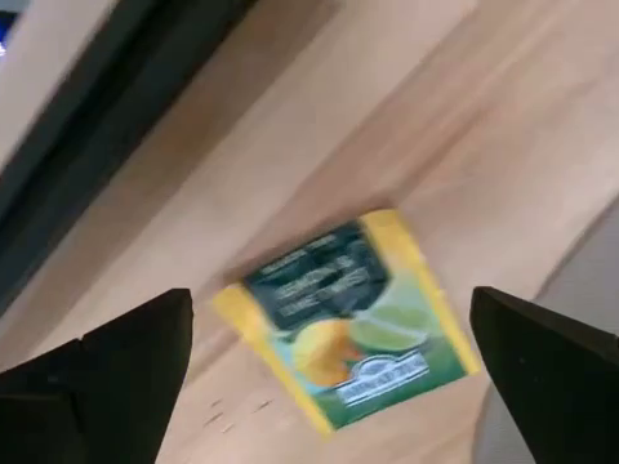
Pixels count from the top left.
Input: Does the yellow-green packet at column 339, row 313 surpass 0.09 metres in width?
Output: Nope.
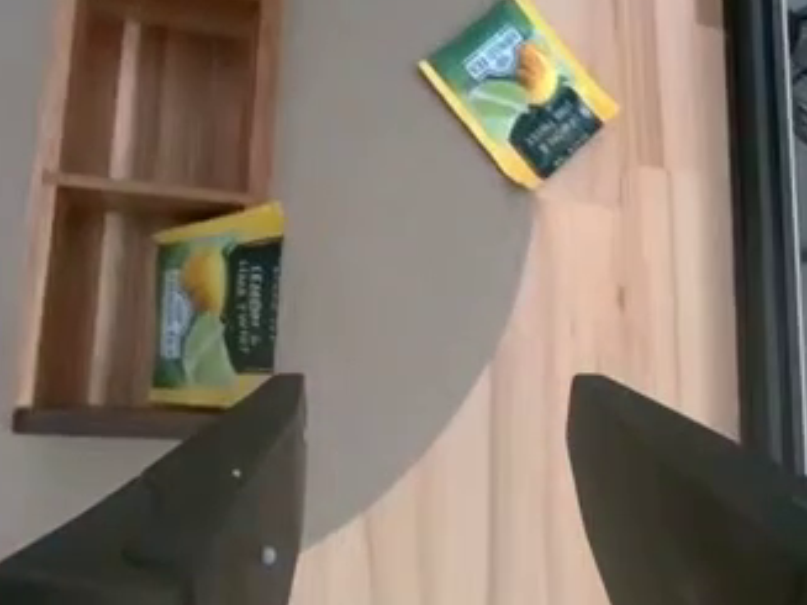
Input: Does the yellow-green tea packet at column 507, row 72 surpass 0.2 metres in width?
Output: Nope.
